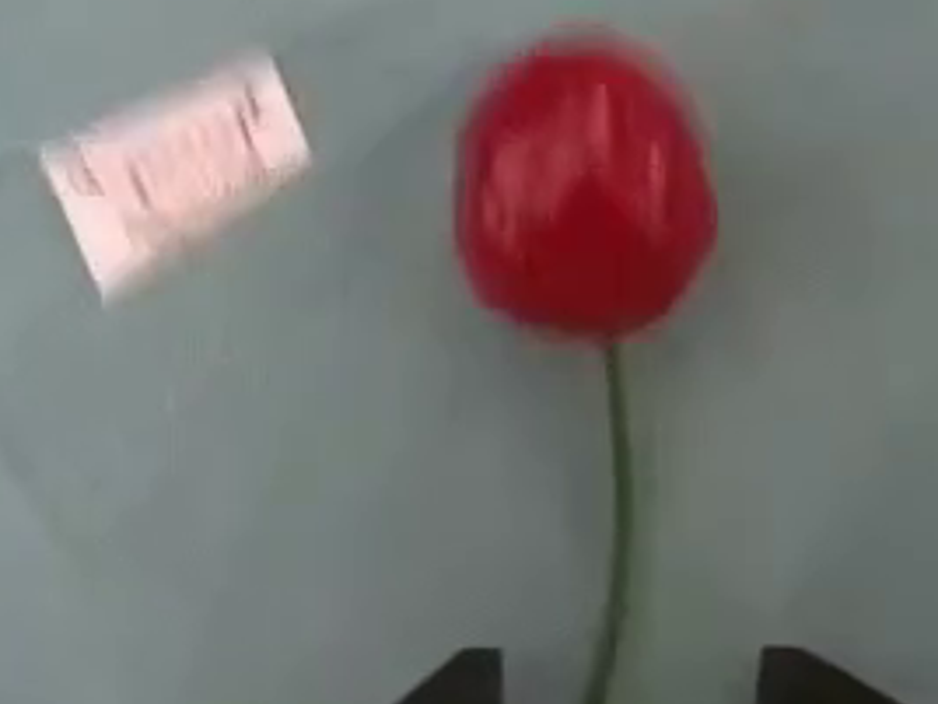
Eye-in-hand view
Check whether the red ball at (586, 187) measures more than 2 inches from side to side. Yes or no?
no

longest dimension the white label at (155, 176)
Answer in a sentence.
The actual length of the white label at (155, 176) is close to 1.0 inches.

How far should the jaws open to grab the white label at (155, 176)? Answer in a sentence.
For the white label at (155, 176), the width is 0.5 inches.

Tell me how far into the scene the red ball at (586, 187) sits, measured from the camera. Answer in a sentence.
The red ball at (586, 187) has a depth from the camera of 3.6 inches.

